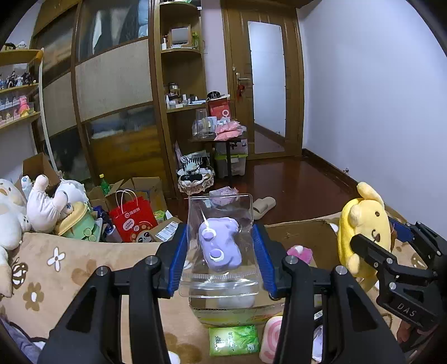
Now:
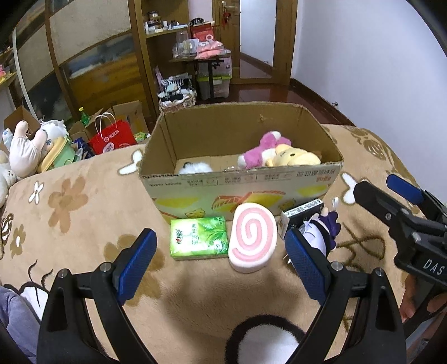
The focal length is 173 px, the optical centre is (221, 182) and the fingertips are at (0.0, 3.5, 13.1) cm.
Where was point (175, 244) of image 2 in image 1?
[214, 347]
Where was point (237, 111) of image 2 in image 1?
[267, 230]
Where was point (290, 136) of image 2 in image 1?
[311, 245]
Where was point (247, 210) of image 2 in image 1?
[276, 323]
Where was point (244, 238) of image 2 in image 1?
[273, 343]
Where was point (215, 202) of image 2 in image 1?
[250, 318]
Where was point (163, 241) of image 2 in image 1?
[200, 340]
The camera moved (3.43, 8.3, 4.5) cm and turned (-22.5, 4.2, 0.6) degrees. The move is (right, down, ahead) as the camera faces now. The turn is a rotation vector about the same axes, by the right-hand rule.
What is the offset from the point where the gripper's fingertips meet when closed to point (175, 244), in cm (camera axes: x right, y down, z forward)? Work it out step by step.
Match in image 1: (214, 347)
Lens distortion: too large to triangulate
Estimated depth ≈ 19.9 cm
Right of the camera ≈ -5.7 cm
Down from the camera ≈ 7.6 cm
From the fingertips = (right, down, depth) - fingertips = (-5.7, 7.6, 19.9) - (0.0, 3.5, 13.1) = (-5.7, 4.1, 6.8) cm
Between the fingers? no
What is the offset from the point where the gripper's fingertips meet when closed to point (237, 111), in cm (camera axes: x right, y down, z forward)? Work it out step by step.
Match in image 1: (267, 230)
Lens distortion: too large to triangulate
Estimated depth ≈ 26.2 cm
Right of the camera ≈ 2.6 cm
Down from the camera ≈ -11.4 cm
From the fingertips = (right, down, depth) - fingertips = (2.6, -11.4, 26.2) - (0.0, 3.5, 13.1) = (2.6, -14.9, 13.1) cm
Between the fingers? no
